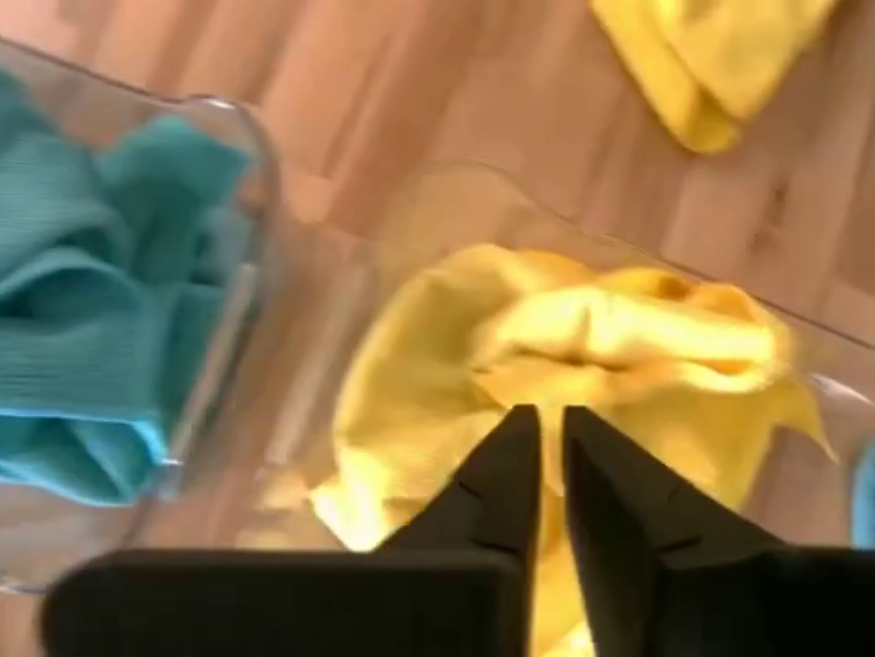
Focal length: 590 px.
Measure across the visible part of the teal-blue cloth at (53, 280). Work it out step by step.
Real size ≈ 13.0 cm
Edges: (13, 482), (81, 146)
Size in pixels = sqrt((81 - 13)^2 + (482 - 146)^2) = 343 px
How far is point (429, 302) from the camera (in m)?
0.233
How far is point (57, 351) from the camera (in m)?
0.191
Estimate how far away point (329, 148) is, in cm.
30.4
